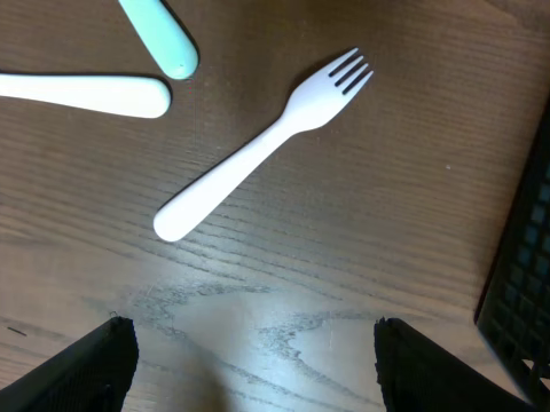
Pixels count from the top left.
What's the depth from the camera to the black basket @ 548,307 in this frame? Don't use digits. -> one hundred eighty-three millimetres
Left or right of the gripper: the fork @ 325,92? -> right
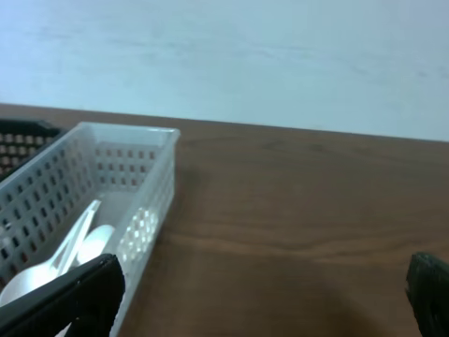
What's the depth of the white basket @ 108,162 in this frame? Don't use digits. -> three hundred seventy-six millimetres
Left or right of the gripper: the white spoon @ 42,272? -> left
